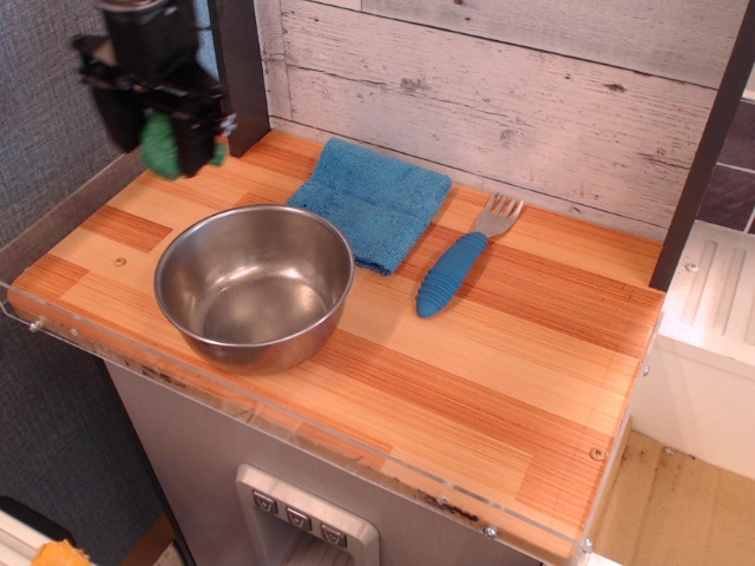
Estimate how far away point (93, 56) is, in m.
0.405
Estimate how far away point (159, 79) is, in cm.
39.5
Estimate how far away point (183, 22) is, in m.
0.397
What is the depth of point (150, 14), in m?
0.369
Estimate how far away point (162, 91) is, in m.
0.417
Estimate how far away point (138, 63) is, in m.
0.388
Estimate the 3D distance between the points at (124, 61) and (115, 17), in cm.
2.7
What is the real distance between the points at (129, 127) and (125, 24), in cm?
8.6
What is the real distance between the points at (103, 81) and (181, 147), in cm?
5.8
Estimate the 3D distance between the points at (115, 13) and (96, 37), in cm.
6.8
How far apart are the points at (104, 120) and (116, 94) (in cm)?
2.2
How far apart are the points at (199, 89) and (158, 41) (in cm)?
3.2
